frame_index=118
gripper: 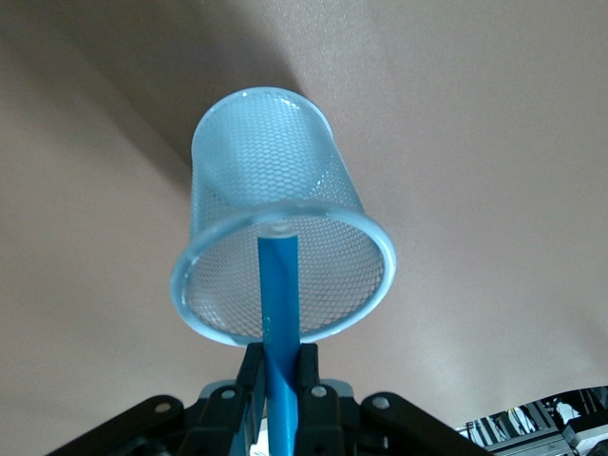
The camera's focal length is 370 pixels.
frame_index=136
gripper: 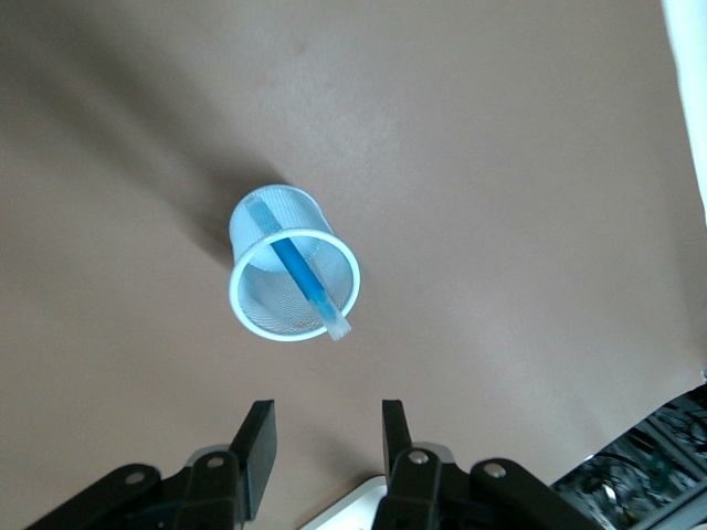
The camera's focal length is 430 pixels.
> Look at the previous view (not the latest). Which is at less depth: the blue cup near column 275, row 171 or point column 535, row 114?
blue cup near column 275, row 171
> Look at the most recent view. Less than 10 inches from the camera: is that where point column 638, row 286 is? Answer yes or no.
No
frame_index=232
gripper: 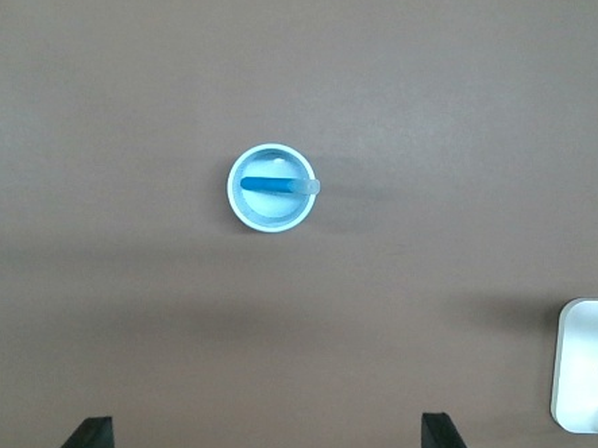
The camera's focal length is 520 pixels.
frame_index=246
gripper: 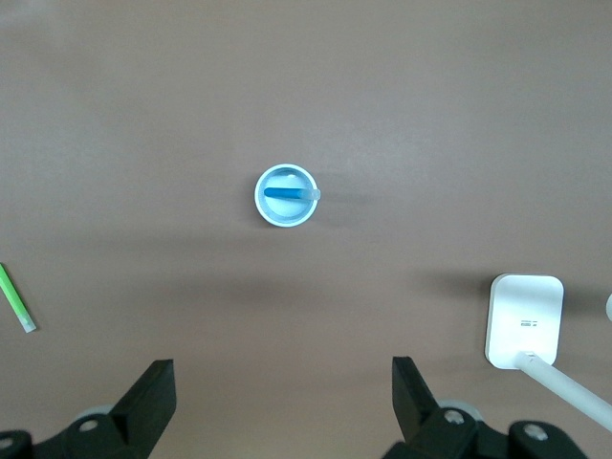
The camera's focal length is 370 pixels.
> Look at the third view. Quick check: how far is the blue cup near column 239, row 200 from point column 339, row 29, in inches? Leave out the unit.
9.2
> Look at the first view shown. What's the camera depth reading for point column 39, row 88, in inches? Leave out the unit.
6.5
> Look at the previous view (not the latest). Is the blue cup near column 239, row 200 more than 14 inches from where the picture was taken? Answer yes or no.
Yes
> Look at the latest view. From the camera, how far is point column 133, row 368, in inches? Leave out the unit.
25.9
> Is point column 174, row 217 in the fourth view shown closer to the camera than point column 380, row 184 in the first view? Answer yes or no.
No
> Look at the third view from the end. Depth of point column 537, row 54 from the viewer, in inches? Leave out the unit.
14.0
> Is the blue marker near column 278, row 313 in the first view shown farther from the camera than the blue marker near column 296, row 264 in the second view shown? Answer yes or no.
No
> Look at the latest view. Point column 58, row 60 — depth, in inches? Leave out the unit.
23.5
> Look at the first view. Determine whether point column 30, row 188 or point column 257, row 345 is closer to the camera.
point column 257, row 345
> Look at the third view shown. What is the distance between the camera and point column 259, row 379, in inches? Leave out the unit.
25.5
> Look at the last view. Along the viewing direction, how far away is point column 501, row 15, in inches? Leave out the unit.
23.2
